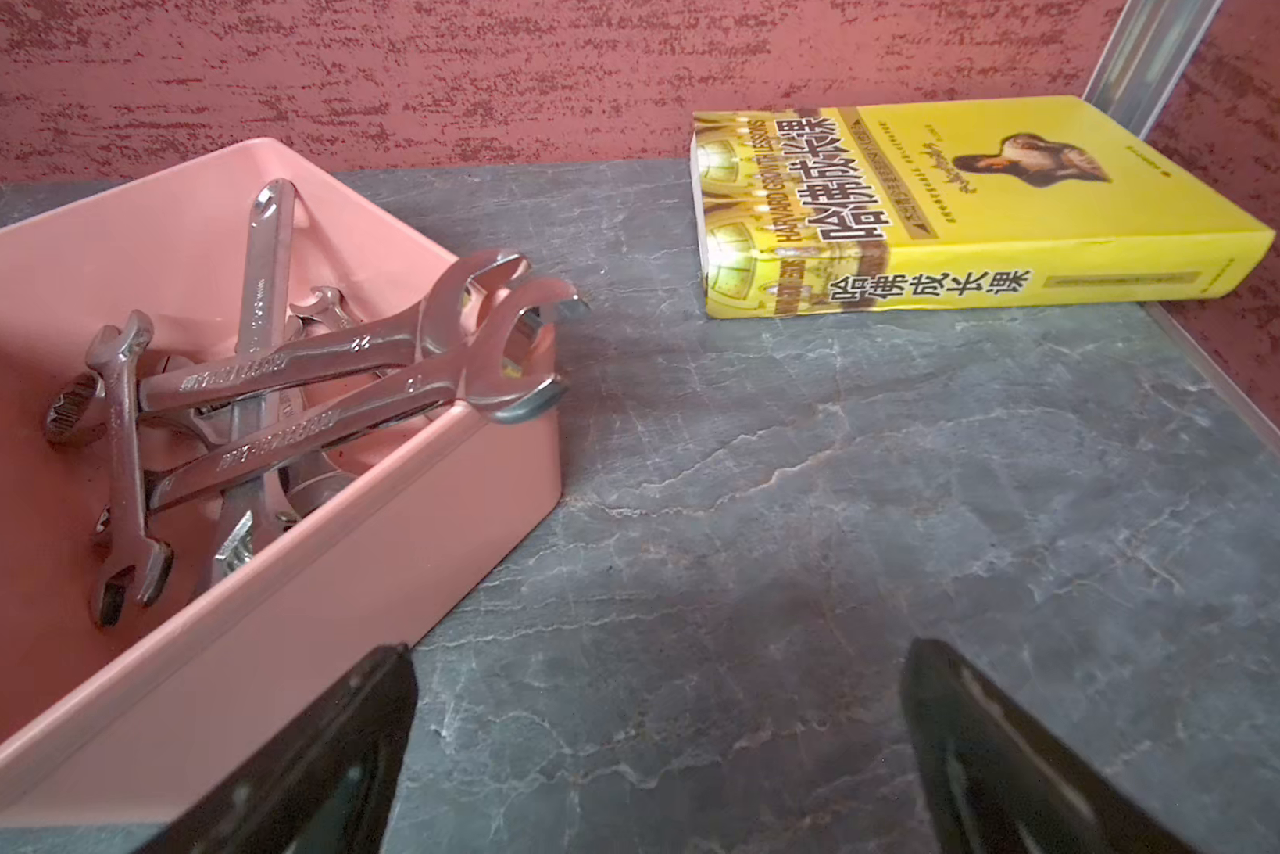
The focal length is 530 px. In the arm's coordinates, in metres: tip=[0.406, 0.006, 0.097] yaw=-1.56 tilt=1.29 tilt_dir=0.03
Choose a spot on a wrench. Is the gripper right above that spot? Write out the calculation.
Wrench: pixel (136, 565)
Going straight down, the gripper lands at: (671, 793)
Gap right in the image ≈ -0.179 m
Gap up in the image ≈ 0.054 m
Image right, in the arm's axes = (cos(yaw), sin(yaw)) = (cos(-1.56), sin(-1.56)) = (0.011, -1.000)
Image up, in the arm's axes = (-sin(yaw), cos(yaw)) = (1.000, 0.011)
Move = gap right × image right + gap up × image up = -0.179 × (0.011, -1.000) + 0.054 × (1.000, 0.011) = (0.052, 0.180) m
Target = tip + move = (0.406, 0.006) + (0.052, 0.180) = (0.458, 0.186) m
Distance to move = √(0.052² + 0.180²) = 0.187 m
Lined up (within 0.02 m)? 0.187 ≥ 0.02, so no
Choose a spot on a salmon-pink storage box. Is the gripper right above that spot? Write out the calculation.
Salmon-pink storage box: pixel (68, 725)
Going straight down, the gripper lands at: (671, 793)
Gap right in the image ≈ -0.109 m
Gap up in the image ≈ -0.006 m (as if seen from straight overhead; perspective puts the point's pixel above the landing spot)
Image right, in the arm's axes = (cos(yaw), sin(yaw)) = (cos(-1.56), sin(-1.56)) = (0.011, -1.000)
Image up, in the arm's axes = (-sin(yaw), cos(yaw)) = (1.000, 0.011)
Move = gap right × image right + gap up × image up = -0.109 × (0.011, -1.000) + (-0.006) × (1.000, 0.011) = (-0.007, 0.109) m
Target = tip + move = (0.406, 0.006) + (-0.007, 0.109) = (0.399, 0.115) m
Distance to move = √((-0.007)² + 0.109²) = 0.109 m
Lined up (within 0.02 m)? 0.109 ≥ 0.02, so no
